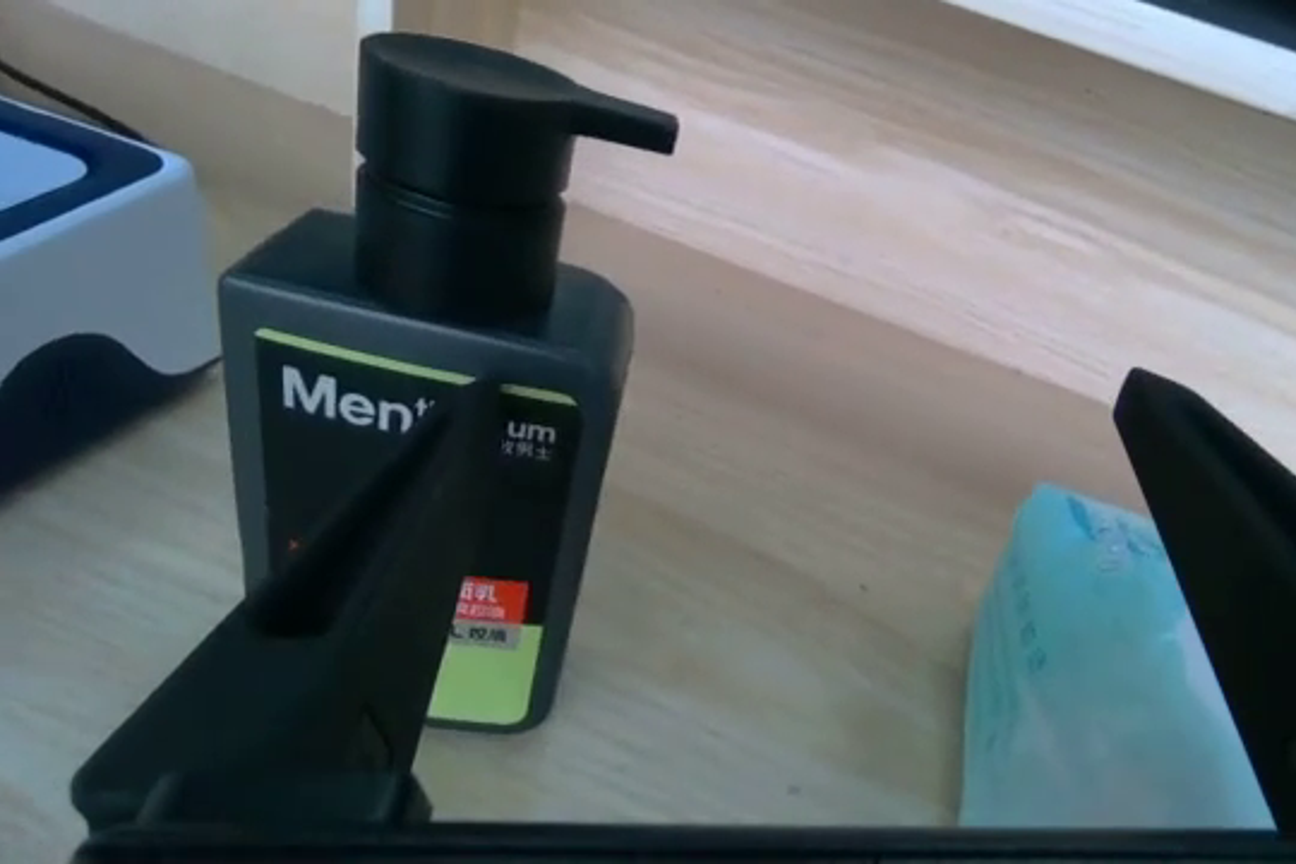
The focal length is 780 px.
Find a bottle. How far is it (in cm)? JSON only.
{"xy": [404, 298], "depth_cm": 12.6}
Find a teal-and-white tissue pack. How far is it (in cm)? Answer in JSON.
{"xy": [1095, 649], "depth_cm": 17.1}
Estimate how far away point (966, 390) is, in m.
0.385
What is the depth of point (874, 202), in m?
0.411
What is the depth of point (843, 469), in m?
0.307
